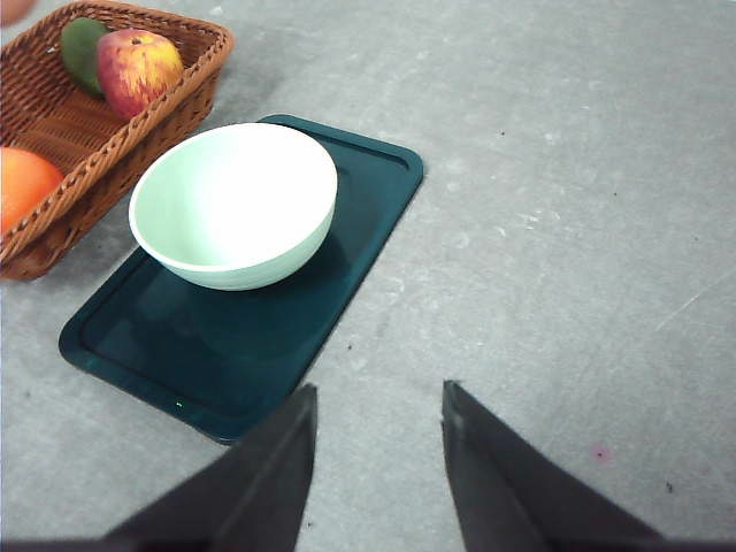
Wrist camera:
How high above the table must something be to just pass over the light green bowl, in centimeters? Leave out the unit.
6.6
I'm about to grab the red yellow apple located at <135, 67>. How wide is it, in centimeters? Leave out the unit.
6.8
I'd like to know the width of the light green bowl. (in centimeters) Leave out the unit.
12.9
